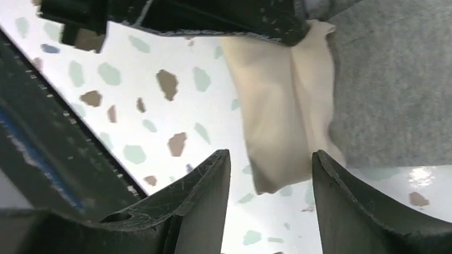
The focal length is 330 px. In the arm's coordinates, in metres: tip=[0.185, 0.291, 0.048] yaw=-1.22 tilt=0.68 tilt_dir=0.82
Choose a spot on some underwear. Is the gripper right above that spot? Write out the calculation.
Underwear: pixel (432, 79)
Where the gripper would land: (269, 156)
Gap right in the image ≈ 0.067 m
Gap up in the image ≈ 0.034 m
Image right, in the arm's axes = (cos(yaw), sin(yaw)) = (cos(-1.22), sin(-1.22)) = (0.344, -0.939)
Image up, in the arm's axes = (-sin(yaw), cos(yaw)) = (0.939, 0.344)
Move = gap right × image right + gap up × image up = 0.067 × (0.344, -0.939) + 0.034 × (0.939, 0.344) = (0.055, -0.051) m
Goal = tip + move = (0.185, 0.291) + (0.055, -0.051) = (0.240, 0.240) m
Distance to move = √(0.055² + (-0.051)²) = 0.075 m
Lined up (within 0.02 m)? 0.075 ≥ 0.02, so no
